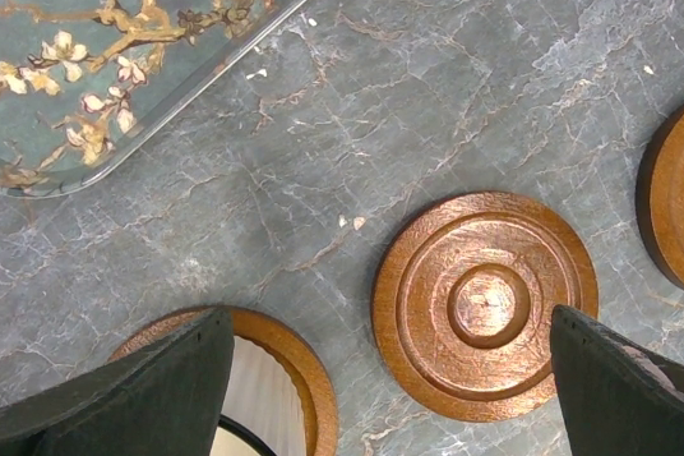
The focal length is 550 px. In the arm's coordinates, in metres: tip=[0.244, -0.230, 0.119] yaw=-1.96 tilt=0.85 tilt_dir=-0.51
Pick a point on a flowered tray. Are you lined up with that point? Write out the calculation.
Flowered tray: pixel (35, 47)
Where the gripper would land if lowered straight down: (356, 281)
Gap right in the image ~ -0.132 m
Gap up in the image ~ 0.100 m
Image right, in the arm's axes = (cos(yaw), sin(yaw)) = (cos(-1.96), sin(-1.96)) = (-0.379, -0.925)
Image up, in the arm's axes = (-sin(yaw), cos(yaw)) = (0.925, -0.379)
Move = gap right * image right + gap up * image up = -0.132 * (-0.379, -0.925) + 0.100 * (0.925, -0.379) = (0.143, 0.084) m
New position = tip + move = (0.244, -0.230) + (0.143, 0.084) = (0.387, -0.146) m
Length of the move = sqrt(0.143**2 + 0.084**2) = 0.166 m
Lined up (within 0.02 m)? 0.166 >= 0.02, so no
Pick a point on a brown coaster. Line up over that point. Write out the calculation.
Brown coaster: pixel (486, 262)
Where the gripper would land if lowered straight down: (356, 281)
Gap right in the image ~ 0.061 m
Gap up in the image ~ 0.009 m
Image right, in the arm's axes = (cos(yaw), sin(yaw)) = (cos(-1.96), sin(-1.96)) = (-0.379, -0.925)
Image up, in the arm's axes = (-sin(yaw), cos(yaw)) = (0.925, -0.379)
Move = gap right * image right + gap up * image up = 0.061 * (-0.379, -0.925) + 0.009 * (0.925, -0.379) = (-0.015, -0.060) m
New position = tip + move = (0.244, -0.230) + (-0.015, -0.060) = (0.229, -0.290) m
Length of the move = sqrt((-0.015)**2 + (-0.060)**2) = 0.062 m
Already lined up (within 0.02 m)? 0.062 >= 0.02, so no
